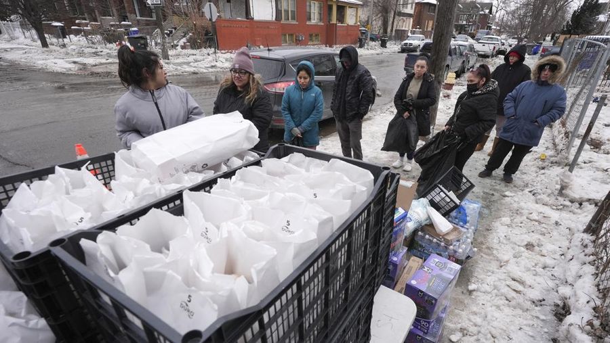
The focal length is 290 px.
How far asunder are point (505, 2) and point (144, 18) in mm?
47460

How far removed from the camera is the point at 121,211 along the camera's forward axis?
3.88 feet

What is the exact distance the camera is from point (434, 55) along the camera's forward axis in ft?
18.3

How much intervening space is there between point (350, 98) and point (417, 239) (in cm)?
217

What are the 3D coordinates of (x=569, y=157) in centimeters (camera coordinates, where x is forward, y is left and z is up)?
(480, -432, 22)

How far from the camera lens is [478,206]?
129 inches

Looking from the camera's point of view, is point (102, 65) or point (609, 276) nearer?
point (609, 276)

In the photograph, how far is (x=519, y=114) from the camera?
14.1 feet

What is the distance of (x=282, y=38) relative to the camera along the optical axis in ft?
83.7

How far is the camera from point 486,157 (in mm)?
5473

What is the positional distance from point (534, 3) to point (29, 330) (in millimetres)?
27021

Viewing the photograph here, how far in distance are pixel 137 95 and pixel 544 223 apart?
4.52 metres

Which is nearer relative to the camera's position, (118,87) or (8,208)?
(8,208)

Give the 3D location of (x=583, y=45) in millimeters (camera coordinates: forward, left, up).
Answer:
(7367, -6993, 3161)

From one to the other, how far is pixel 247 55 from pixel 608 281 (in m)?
3.67

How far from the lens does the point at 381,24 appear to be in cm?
4884

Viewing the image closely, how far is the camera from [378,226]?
1355 millimetres

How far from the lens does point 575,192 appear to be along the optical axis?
3.91 m

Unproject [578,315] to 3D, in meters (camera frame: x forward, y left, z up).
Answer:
(2.24, -2.09, -1.10)

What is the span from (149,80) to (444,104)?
872 cm

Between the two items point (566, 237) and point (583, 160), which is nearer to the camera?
point (566, 237)

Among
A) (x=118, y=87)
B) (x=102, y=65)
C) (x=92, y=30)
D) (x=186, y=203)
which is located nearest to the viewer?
(x=186, y=203)

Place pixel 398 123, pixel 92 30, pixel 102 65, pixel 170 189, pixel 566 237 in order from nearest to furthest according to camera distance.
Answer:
1. pixel 170 189
2. pixel 566 237
3. pixel 398 123
4. pixel 102 65
5. pixel 92 30
